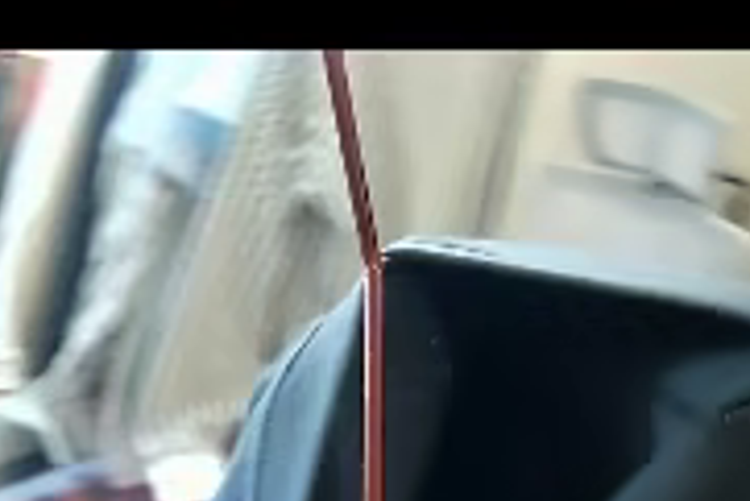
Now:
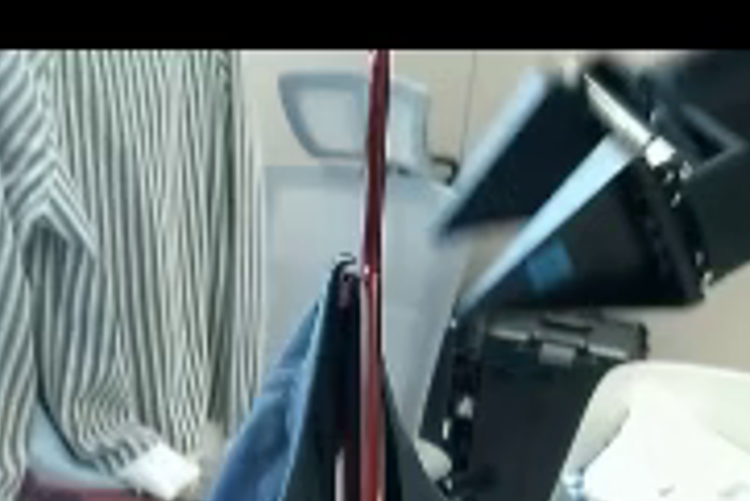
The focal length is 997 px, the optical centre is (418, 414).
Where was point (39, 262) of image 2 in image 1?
[289, 230]
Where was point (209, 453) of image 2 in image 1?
hidden
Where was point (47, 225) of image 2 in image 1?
[303, 197]
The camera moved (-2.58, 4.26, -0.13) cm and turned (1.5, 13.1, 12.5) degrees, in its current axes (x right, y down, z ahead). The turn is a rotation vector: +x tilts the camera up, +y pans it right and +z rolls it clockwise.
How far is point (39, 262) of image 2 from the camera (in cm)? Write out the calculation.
Match in image 1: (289, 230)
Lens distortion: small
With the camera's turn undone = (289, 230) rotated by (-1.5, -13.1, -12.5) degrees = (11, 306)
Disparity in y = 306 − 262 = 44 px
Pixels from centre = 306 − 414 = -108 px
Depth = (focal length × move down − pixels from centre × move ahead) ÷ disparity = (997 × 4.26 − (-108) × (-0.13)) ÷ 44 = (4247.22 − 14.04) ÷ 44 = 4233.18 ÷ 44 = 96.2 cm
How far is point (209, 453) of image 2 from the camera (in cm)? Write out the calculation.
Match in image 1: hidden, so can't triangulate
Depth ≈ 120.9 cm
